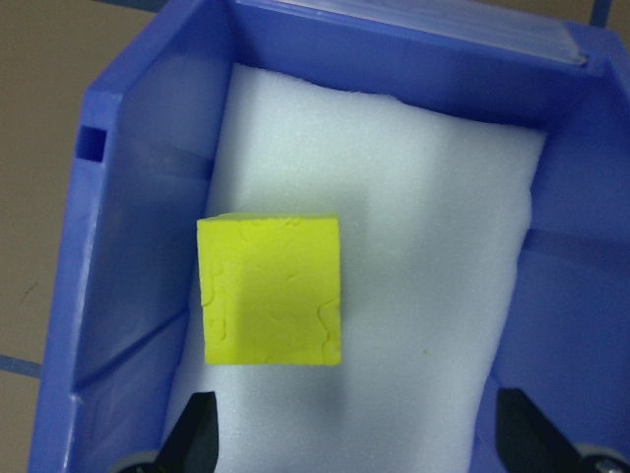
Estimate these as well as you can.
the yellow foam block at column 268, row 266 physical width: 6 cm
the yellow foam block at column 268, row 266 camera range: 19 cm
